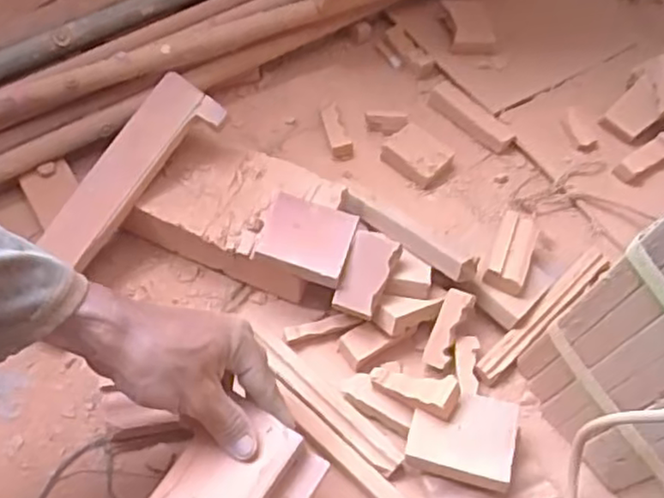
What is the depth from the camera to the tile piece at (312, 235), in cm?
53.1
